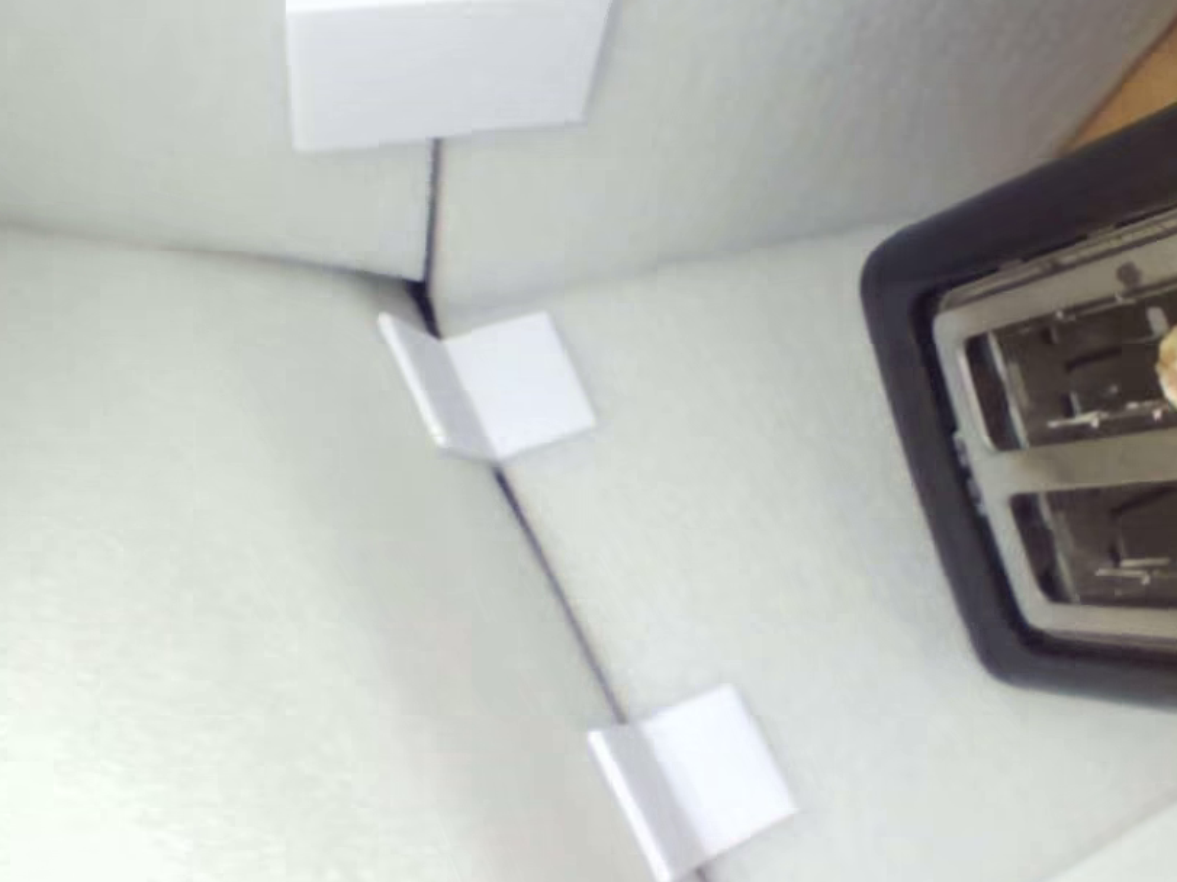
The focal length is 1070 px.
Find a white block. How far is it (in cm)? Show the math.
Location: (424, 61)
Edge pixels: (289, 72), (600, 50)
Size in pixels = √((600 − 289)² + (72 − 50)²) = 312 px
True size ≈ 11.7 cm
Distance = focal length × true size / size in pixels = 1070 × 11.7 / 312 = 40.1 cm
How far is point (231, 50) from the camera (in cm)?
36.4
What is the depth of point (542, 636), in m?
0.512
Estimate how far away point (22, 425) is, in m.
0.363
